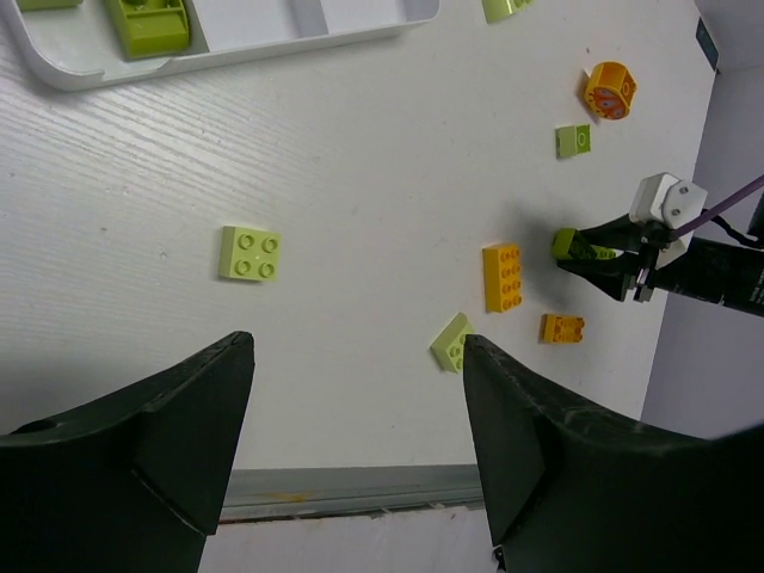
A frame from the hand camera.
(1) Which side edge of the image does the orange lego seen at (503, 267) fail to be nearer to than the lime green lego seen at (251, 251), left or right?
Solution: Left
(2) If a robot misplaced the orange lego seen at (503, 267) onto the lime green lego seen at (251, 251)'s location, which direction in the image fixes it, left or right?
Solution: Right
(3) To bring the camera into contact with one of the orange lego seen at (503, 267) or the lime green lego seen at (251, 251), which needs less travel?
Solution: The lime green lego
